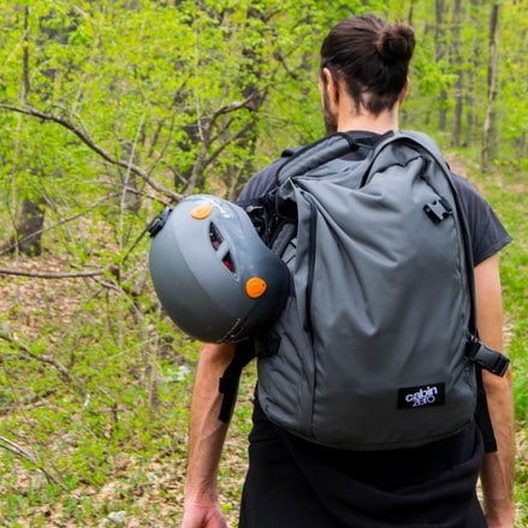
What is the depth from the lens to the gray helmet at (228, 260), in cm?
183.4
